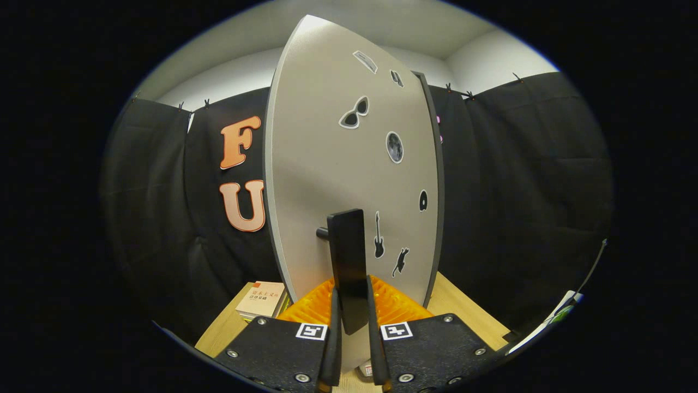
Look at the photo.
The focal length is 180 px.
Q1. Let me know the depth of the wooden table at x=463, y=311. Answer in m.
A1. About 0.48m.

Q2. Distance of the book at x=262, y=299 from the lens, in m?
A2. About 0.51m.

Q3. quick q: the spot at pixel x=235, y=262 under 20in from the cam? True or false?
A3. False.

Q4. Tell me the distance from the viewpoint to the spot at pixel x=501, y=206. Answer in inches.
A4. About 29in.

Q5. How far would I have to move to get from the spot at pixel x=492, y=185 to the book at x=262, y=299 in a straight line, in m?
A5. About 1.27m.

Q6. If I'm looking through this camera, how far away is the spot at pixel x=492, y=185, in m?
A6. About 0.78m.

